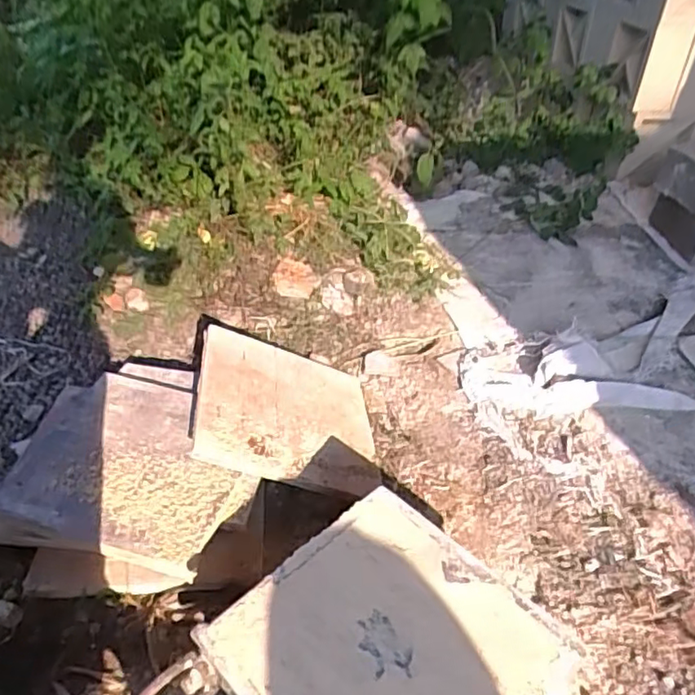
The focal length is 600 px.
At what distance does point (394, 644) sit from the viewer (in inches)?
19.50

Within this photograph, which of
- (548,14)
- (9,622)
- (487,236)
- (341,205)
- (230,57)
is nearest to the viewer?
(9,622)

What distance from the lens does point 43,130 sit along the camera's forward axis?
1.247 meters

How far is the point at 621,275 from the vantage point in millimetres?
1274

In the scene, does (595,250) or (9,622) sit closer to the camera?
(9,622)

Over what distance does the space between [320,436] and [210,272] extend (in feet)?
1.485

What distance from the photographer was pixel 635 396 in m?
0.951

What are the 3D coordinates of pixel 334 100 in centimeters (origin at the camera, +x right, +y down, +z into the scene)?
(-3.0, -58.5, 143.0)

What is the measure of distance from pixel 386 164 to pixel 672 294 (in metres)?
0.751

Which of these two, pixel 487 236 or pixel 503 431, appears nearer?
pixel 503 431

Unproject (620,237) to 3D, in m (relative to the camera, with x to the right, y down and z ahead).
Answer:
(0.642, -0.258, 1.420)

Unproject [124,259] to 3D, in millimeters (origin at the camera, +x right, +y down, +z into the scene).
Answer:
(-411, -162, 1113)

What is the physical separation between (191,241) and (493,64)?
55.19 inches

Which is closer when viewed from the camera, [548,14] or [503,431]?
[503,431]

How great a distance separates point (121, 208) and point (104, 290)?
23.9 cm

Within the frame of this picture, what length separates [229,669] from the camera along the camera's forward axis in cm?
47.5

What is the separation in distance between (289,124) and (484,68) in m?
1.030

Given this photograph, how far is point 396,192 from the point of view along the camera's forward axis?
4.636 feet

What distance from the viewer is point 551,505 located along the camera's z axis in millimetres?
780

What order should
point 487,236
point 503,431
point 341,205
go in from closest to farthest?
point 503,431 → point 341,205 → point 487,236

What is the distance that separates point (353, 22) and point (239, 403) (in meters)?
1.157

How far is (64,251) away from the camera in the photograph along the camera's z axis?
3.764 feet

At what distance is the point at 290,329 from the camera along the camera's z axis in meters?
1.032
